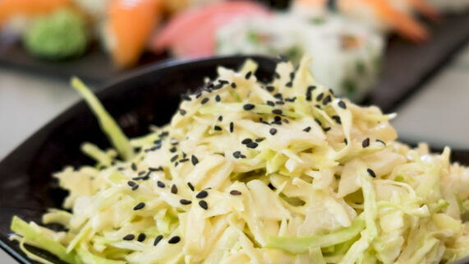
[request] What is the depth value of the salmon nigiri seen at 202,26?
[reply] 20.0 in
